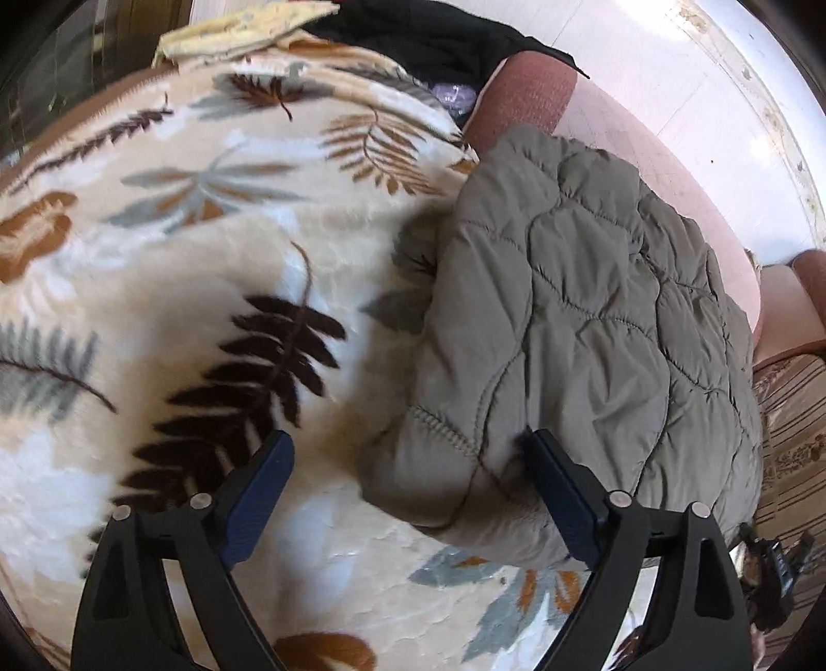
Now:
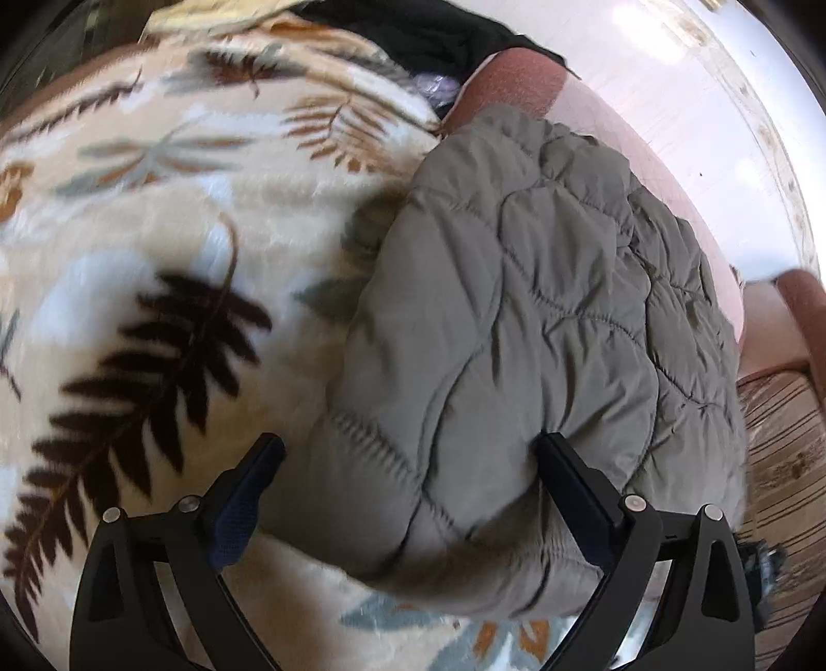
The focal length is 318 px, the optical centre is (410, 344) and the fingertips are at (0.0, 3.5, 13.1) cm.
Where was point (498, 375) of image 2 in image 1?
[530, 374]
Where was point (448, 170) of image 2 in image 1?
[483, 202]
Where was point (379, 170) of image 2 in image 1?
[414, 187]
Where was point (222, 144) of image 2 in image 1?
[270, 170]
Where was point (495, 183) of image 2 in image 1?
[523, 210]
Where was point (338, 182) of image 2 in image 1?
[385, 206]
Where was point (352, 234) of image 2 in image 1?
[401, 250]
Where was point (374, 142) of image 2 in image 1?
[406, 160]
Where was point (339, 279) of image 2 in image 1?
[395, 292]
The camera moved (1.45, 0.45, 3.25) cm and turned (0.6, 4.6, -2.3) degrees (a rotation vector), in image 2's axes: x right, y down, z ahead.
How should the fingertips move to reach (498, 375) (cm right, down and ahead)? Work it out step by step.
Same point in image 1: (530, 374)
Lens distortion: small
With the camera's turn undone = (530, 374) rotated by (-0.6, -4.6, 2.3) degrees = (500, 381)
Disparity in y = 381 - 375 = 6 px, too small to triangulate
Depth ~ 11.2 cm
Right of the camera = (x - centre x) * depth / focal length = (498 - 410) * 11.2 / 318 = 3.1 cm
Down from the camera = (y - centre y) * depth / focal length = (375 - 344) * 11.2 / 318 = 1.1 cm
From the fingertips = (right, down, depth) - fingertips = (3.1, 1.1, 11.2) - (0.0, 3.5, 13.1) = (3.1, -2.4, -1.9) cm
Between the fingers? no
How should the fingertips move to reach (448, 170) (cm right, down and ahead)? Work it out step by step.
Same point in image 1: (483, 202)
Lens distortion: too large to triangulate
Depth ~ 14.6 cm
Right of the camera ~ 2.0 cm
Down from the camera ~ -9.0 cm
From the fingertips = (right, down, depth) - fingertips = (2.0, -9.0, 14.6) - (0.0, 3.5, 13.1) = (2.0, -12.5, 1.5) cm
Between the fingers? no
